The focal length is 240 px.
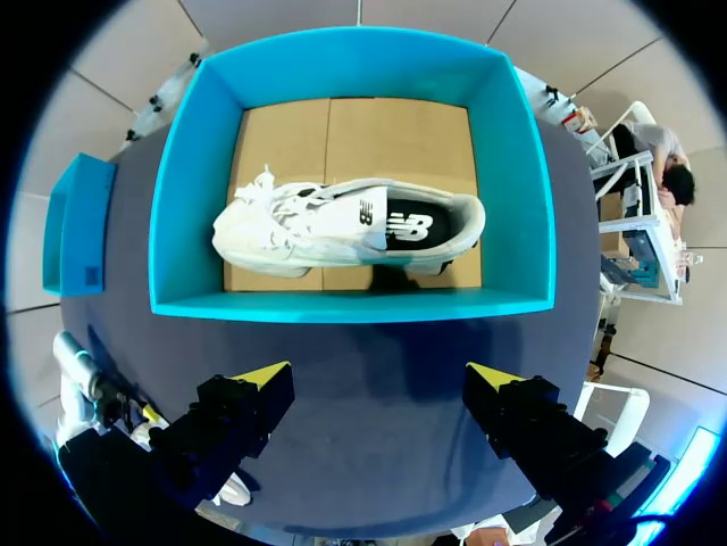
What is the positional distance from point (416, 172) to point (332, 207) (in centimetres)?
15.6

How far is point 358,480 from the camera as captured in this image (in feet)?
1.035

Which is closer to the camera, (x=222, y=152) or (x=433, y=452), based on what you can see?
(x=222, y=152)

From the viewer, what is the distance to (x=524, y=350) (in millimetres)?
322

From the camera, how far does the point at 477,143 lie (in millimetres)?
283

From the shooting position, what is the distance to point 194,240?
0.213m

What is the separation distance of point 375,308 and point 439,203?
12.9 centimetres

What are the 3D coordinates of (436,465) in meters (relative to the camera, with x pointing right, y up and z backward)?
(0.103, -0.331, -0.324)

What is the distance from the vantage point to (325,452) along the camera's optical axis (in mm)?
308

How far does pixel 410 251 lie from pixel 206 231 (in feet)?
0.804

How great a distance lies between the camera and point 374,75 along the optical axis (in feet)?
0.760

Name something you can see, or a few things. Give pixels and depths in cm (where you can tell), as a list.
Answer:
- dark table (375, 455): 31.4 cm
- teal shoebox (351, 305)
- white shoe (340, 226): 18.9 cm

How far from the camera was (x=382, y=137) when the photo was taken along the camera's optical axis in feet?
0.942

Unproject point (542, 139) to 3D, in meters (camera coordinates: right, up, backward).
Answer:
(0.300, 0.258, -0.306)

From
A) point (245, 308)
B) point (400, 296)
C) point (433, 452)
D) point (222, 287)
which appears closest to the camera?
point (245, 308)

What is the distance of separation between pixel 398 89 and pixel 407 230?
0.220m

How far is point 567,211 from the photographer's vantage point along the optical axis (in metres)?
0.317

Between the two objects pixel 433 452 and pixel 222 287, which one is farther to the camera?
pixel 433 452
